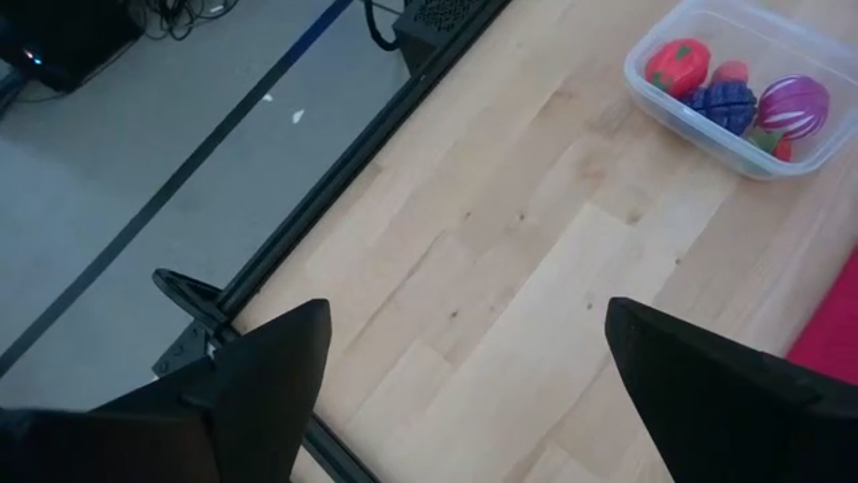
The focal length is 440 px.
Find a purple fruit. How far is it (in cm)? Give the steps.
Pixel: (794, 99)
Endpoints: (789, 139), (799, 75)
Span in pixels = sqrt((799 - 789)^2 + (139 - 75)^2) = 65 px
Physical span ≈ 5.3 cm
Distance = focal length * physical span / span in pixels = 440 * 5.3 / 65 = 35.9 cm
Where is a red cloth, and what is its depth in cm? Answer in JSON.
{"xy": [823, 350], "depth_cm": 32.3}
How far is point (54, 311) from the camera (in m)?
1.553
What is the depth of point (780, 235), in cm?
36.0
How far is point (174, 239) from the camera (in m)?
1.547
